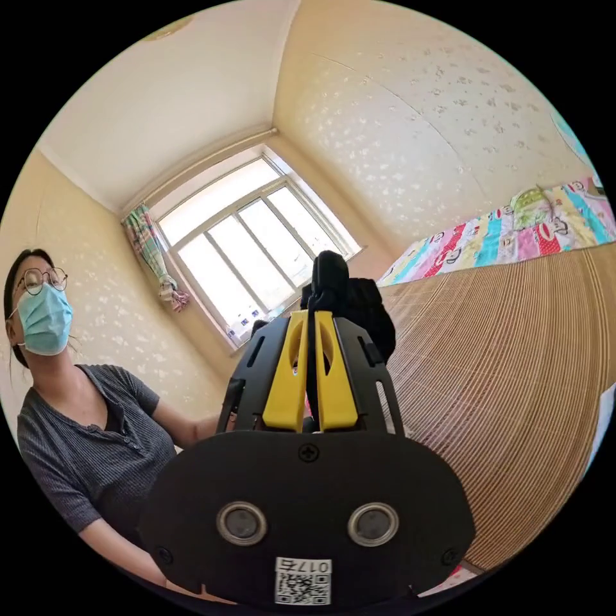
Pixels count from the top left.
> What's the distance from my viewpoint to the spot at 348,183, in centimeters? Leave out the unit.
164.1
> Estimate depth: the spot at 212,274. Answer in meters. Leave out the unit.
1.769
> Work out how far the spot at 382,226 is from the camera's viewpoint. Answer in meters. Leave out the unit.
1.742
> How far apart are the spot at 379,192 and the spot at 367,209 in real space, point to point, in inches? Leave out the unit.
11.8
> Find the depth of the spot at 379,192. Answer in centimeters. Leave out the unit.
144.0
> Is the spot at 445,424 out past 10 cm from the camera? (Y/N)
Y
